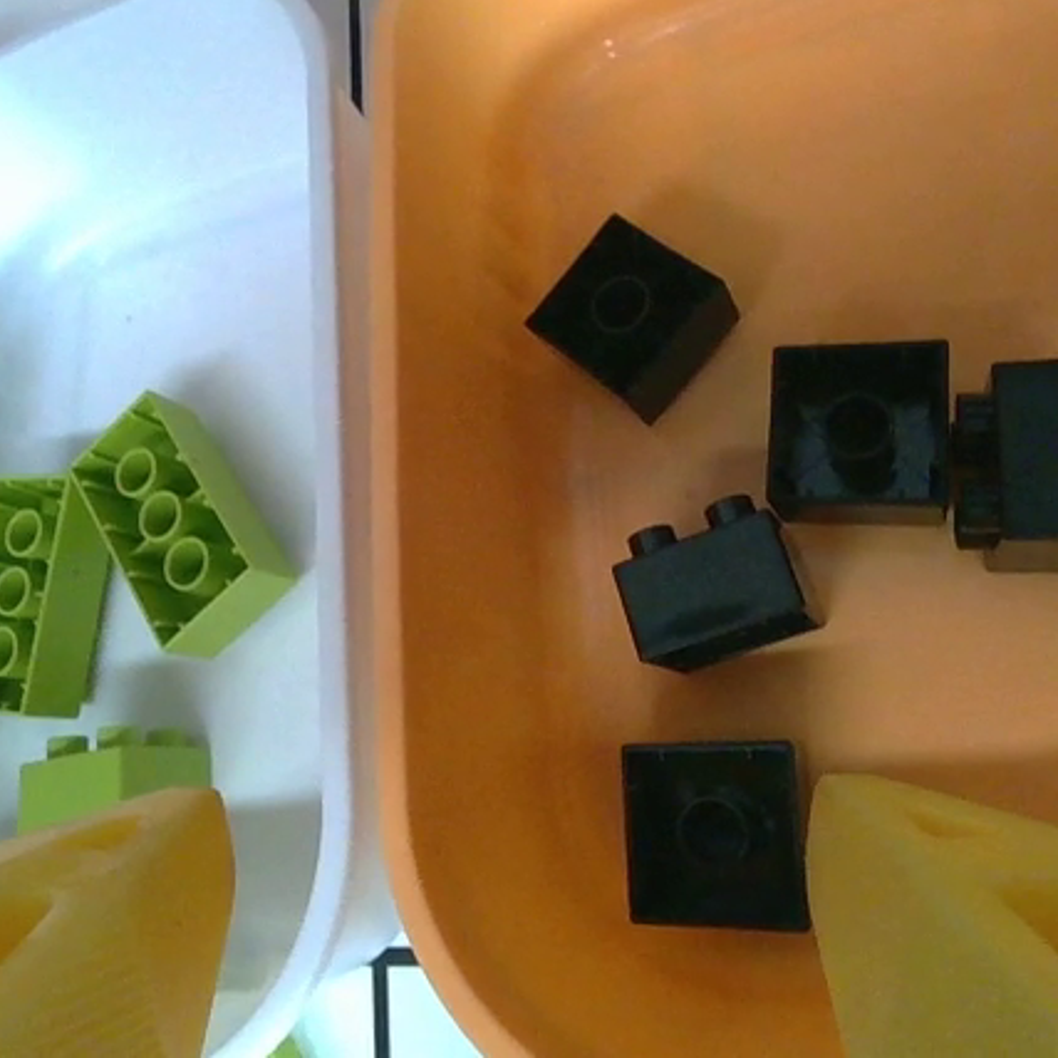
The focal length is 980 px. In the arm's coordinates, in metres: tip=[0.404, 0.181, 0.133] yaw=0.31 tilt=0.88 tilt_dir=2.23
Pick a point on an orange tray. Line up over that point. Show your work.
Orange tray: pixel (893, 117)
Spot straight below the gripper: (720, 827)
Gap right in the image ~ 0.051 m
Gap up in the image ~ 0.150 m
Image right, in the arm's axes = (cos(yaw), sin(yaw)) = (cos(0.31), sin(0.31)) = (0.952, 0.305)
Image up, in the arm's axes = (-sin(yaw), cos(yaw)) = (-0.305, 0.952)
Move = gap right * image right + gap up * image up = 0.051 * (0.952, 0.305) + 0.150 * (-0.305, 0.952) = (0.003, 0.158) m
Goal = tip + move = (0.404, 0.181) + (0.003, 0.158) = (0.407, 0.339) m
Length of the move = sqrt(0.003**2 + 0.158**2) = 0.158 m
Lined up before moving (within 0.02 m)? 0.158 >= 0.02, so no
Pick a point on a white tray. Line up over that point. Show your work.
White tray: pixel (70, 239)
Spot straight below the gripper: (720, 827)
Gap right in the image ~ -0.188 m
Gap up in the image ~ 0.178 m
Image right, in the arm's axes = (cos(yaw), sin(yaw)) = (cos(0.31), sin(0.31)) = (0.952, 0.305)
Image up, in the arm's axes = (-sin(yaw), cos(yaw)) = (-0.305, 0.952)
Move = gap right * image right + gap up * image up = -0.188 * (0.952, 0.305) + 0.178 * (-0.305, 0.952) = (-0.233, 0.112) m
Goal = tip + move = (0.404, 0.181) + (-0.233, 0.112) = (0.171, 0.293) m
Length of the move = sqrt((-0.233)**2 + 0.112**2) = 0.259 m
Lined up before moving (within 0.02 m)? 0.259 >= 0.02, so no
